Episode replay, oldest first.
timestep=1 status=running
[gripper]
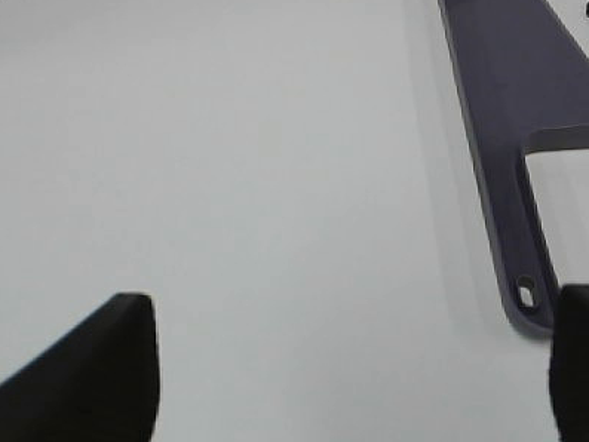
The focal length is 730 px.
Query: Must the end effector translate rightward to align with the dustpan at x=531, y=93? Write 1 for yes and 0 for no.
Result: 1
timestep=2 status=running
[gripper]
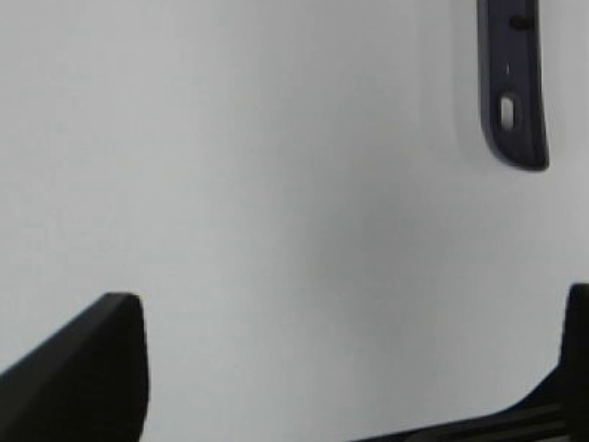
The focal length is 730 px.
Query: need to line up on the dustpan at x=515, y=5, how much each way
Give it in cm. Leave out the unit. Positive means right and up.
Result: (9.1, 0.6)
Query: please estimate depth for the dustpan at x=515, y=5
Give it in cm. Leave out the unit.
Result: 38.4
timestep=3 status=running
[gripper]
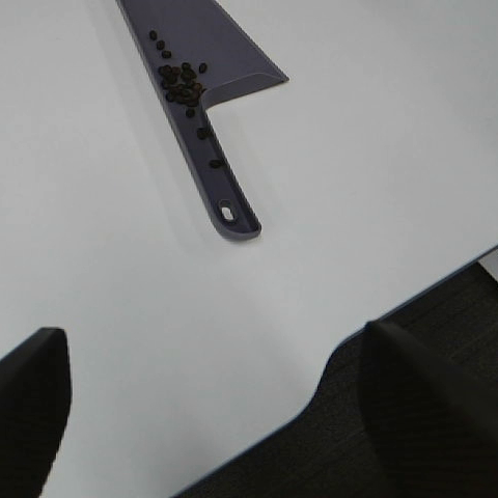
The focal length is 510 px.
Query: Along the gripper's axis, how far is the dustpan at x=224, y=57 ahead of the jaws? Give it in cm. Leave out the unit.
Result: 37.4
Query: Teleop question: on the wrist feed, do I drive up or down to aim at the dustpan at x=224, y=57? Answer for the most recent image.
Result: up
